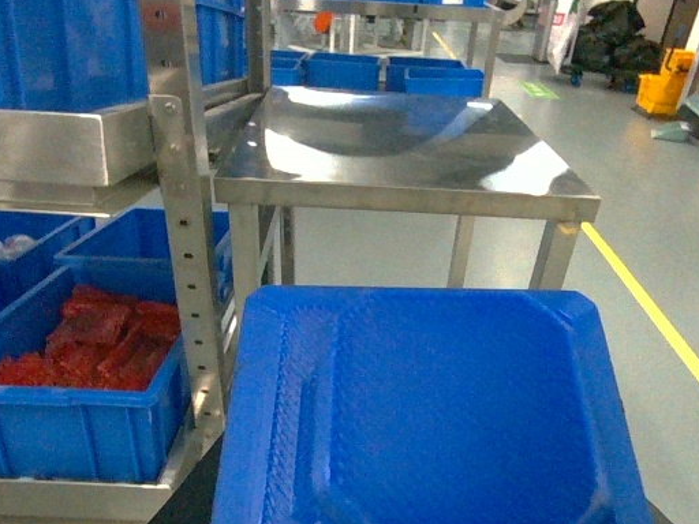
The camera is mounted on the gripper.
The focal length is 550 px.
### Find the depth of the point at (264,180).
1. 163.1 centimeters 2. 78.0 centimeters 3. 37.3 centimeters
2. 78.0 centimeters

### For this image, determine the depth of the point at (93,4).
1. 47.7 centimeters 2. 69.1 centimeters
2. 69.1 centimeters

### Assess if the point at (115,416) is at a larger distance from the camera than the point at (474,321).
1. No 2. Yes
2. Yes

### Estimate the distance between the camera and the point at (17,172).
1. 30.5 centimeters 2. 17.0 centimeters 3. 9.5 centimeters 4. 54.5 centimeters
4. 54.5 centimeters

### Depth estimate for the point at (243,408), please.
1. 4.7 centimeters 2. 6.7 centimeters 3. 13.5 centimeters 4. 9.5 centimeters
2. 6.7 centimeters

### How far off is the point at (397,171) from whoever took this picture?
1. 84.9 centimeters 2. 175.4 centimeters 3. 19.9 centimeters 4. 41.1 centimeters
1. 84.9 centimeters

